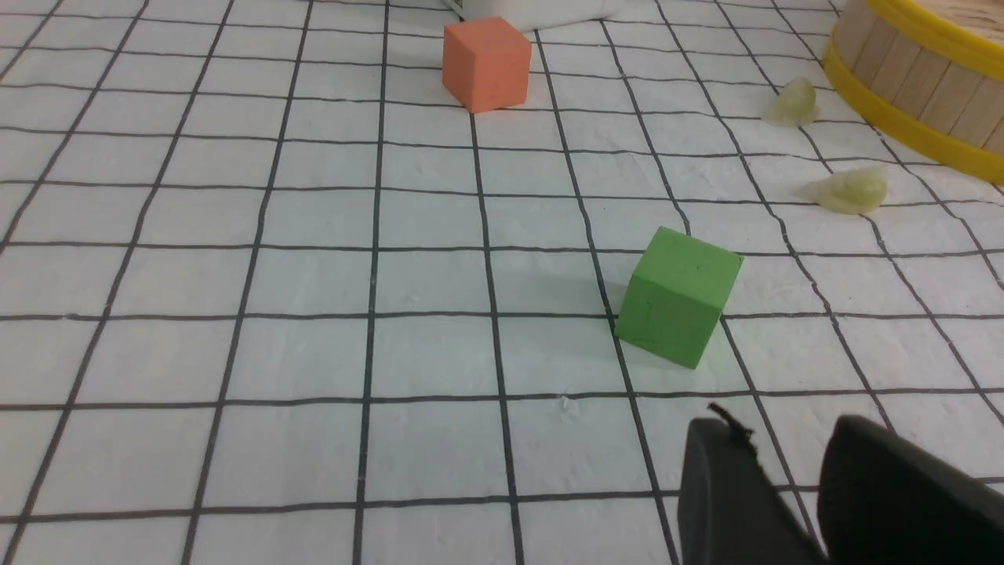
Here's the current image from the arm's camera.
> Find the true width of the green cube. Measure in cm.
3.5 cm.
> At what distance from the camera does the green cube appear? Measure in cm.
26.8 cm.
